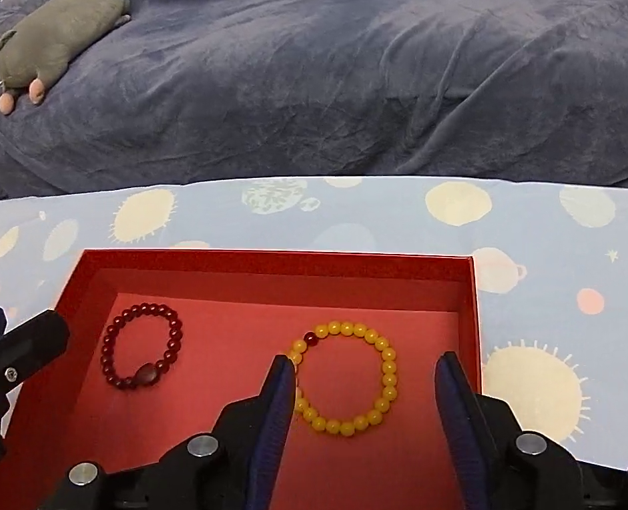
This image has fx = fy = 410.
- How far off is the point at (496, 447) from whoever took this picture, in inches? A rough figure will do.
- 3 in.
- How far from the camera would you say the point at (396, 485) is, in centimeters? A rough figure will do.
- 17 cm.
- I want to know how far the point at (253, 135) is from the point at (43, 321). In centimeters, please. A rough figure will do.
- 63 cm.
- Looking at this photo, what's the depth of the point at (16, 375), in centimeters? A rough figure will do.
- 12 cm.
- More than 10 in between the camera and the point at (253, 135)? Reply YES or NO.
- YES.
